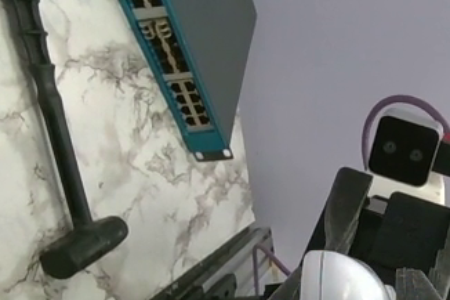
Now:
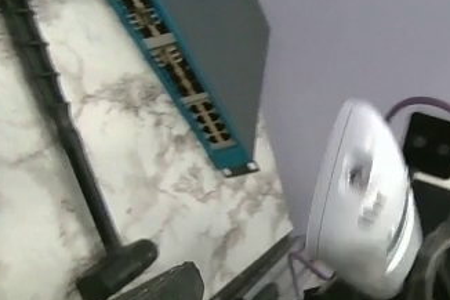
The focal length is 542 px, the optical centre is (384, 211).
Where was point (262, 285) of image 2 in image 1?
[221, 275]
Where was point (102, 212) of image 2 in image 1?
[75, 183]
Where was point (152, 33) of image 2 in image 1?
[144, 4]
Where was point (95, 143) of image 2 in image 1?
[74, 110]
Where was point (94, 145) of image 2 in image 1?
[72, 113]
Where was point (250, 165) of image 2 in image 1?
[225, 152]
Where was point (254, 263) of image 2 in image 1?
[215, 251]
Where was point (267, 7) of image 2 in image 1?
out of view
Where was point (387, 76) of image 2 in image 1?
[368, 80]
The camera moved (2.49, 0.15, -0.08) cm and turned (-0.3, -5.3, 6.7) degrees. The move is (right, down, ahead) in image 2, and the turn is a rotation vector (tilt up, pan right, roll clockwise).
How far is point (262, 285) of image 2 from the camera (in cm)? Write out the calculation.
In image 1: (221, 275)
Lens distortion: small
Corrected for the turn = (221, 275) rotated by (0.3, 5.3, -6.7) degrees = (282, 286)
Disparity in x = 282 − 262 = 20 px
Pixels from centre = 282 − 384 = -102 px
Depth = (focal length × move right − pixels from centre × move ahead) / disparity = (542 × 2.49 − (-102) × (-0.08)) / 20 = (1349.58 − 8.16) / 20 = 1341.42 / 20 = 67.1 cm
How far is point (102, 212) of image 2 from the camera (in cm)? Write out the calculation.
In image 1: (75, 183)
Lens distortion: small
Corrected for the turn = (75, 183) rotated by (0.3, 5.3, -6.7) degrees = (137, 213)
Disparity in x = 137 − 102 = 35 px
Pixels from centre = 137 − 384 = -247 px
Depth = (focal length × move right − pixels from centre × move ahead) / disparity = (542 × 2.49 − (-247) × (-0.08)) / 35 = (1349.58 − 19.76) / 35 = 1329.82 / 35 = 38.0 cm
